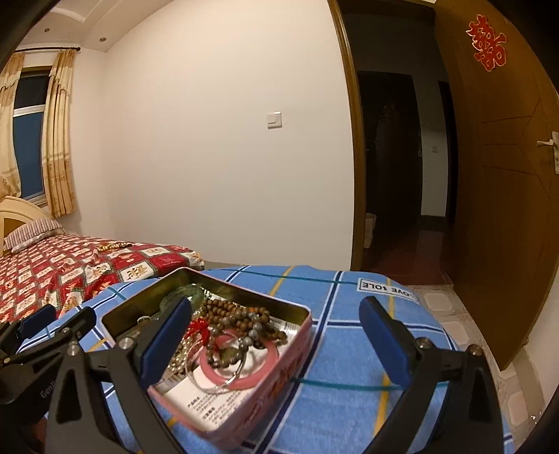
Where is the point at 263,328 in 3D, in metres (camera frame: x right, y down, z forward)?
(-0.010, 0.090, 0.204)

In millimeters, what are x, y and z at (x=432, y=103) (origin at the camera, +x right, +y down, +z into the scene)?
(2037, -1729, 1749)

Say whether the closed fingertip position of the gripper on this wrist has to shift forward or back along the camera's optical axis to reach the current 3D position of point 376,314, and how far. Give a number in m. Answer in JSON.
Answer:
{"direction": "back", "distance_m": 0.040}

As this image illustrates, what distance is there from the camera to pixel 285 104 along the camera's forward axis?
3.409 ft

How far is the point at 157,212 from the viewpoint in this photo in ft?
5.177

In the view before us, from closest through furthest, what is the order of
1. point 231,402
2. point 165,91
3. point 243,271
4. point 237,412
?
1. point 237,412
2. point 231,402
3. point 243,271
4. point 165,91

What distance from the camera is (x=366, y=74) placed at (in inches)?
74.64

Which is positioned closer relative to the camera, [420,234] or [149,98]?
[149,98]

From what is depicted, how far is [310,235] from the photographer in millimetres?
1281

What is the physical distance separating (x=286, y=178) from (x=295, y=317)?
1077 mm

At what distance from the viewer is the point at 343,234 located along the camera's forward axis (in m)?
1.219

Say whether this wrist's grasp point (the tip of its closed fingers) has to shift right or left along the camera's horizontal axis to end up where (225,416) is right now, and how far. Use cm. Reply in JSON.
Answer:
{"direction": "left", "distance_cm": 3.9}

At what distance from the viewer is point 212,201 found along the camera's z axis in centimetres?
138.9

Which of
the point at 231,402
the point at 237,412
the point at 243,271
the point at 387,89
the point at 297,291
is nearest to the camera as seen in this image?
the point at 237,412

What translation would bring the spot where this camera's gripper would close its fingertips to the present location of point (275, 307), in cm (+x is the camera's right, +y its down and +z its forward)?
(0.1, 3.5, 8.8)

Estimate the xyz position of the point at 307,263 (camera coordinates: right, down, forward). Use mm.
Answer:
(222, 160, 1354)

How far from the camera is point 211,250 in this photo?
1.539 metres

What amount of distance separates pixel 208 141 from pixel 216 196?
37.8 cm

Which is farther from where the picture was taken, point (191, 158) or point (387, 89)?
point (387, 89)

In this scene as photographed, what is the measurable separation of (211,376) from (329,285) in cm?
19.0

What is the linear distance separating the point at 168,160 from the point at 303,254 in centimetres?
118.2

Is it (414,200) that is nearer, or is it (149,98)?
(149,98)

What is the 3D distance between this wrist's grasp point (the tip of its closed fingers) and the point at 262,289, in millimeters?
168

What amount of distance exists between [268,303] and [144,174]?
1.765m

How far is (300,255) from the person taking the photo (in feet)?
4.422

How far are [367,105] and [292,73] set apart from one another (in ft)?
5.459

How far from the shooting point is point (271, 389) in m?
0.132
